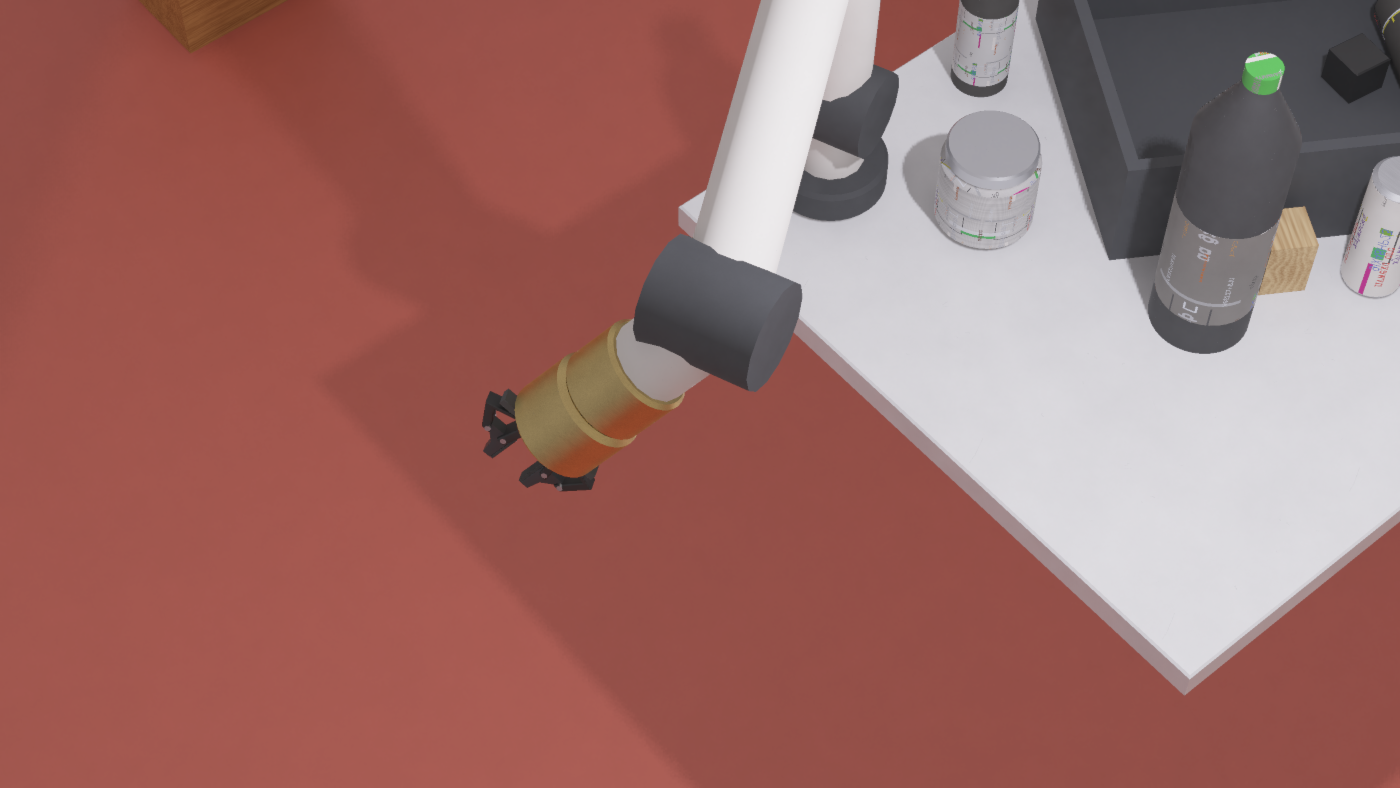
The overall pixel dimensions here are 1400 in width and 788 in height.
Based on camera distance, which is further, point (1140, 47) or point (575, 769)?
point (575, 769)

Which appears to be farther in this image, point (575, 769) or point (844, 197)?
point (575, 769)

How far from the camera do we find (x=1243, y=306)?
213.7 cm

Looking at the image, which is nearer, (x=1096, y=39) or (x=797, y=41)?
(x=797, y=41)

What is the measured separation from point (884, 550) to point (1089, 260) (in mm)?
885

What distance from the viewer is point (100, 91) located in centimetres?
349.5

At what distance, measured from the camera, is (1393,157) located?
2.135 meters

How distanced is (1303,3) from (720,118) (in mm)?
1184

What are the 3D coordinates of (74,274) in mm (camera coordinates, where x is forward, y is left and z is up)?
(3304, 818, 156)

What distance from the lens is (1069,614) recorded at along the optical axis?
118.43 inches

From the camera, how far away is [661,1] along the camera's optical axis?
360.4 cm

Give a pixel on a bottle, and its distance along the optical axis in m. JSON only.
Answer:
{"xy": [1226, 212], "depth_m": 2.030}

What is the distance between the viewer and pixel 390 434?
3156 mm

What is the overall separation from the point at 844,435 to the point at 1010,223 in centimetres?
96.9

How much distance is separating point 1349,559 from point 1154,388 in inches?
8.55

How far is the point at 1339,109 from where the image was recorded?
2.344 metres

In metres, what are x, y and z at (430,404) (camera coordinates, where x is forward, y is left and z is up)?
(3.184, 0.340, -0.013)

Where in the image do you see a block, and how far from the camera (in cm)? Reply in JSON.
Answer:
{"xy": [1290, 254], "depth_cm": 217.6}

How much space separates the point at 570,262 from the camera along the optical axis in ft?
10.895
